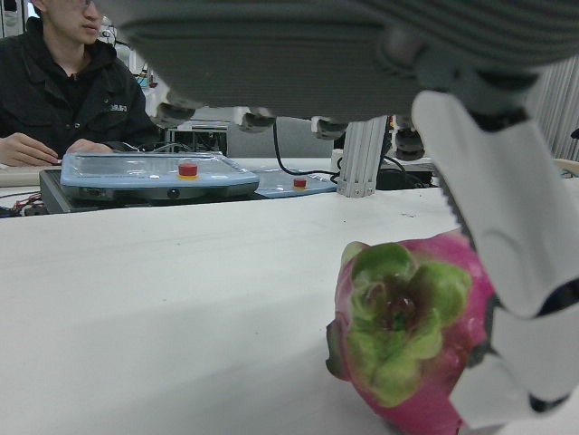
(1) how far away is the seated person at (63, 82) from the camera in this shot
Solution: 1201 millimeters
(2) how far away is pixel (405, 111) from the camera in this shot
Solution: 106 millimeters
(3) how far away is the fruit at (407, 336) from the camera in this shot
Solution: 180 millimeters
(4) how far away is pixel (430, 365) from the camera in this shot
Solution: 173 millimeters
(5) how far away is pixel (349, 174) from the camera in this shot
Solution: 721 millimeters
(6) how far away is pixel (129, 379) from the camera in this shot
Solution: 249 millimeters
